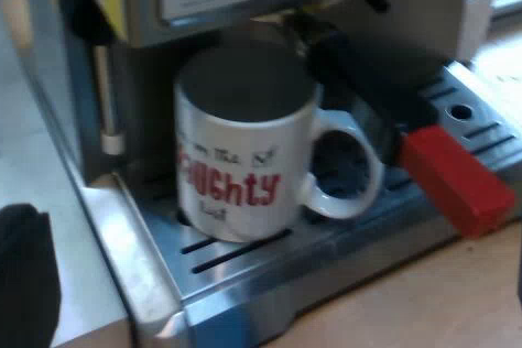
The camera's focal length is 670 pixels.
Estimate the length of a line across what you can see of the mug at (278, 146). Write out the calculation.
True size ≈ 11.0 cm
Opposite edges: (273, 47), (283, 228)
Size in pixels = sqrt((283 - 273)^2 + (228 - 47)^2) = 181 px
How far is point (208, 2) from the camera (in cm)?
26.5
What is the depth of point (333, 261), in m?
0.402
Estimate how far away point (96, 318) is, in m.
0.363
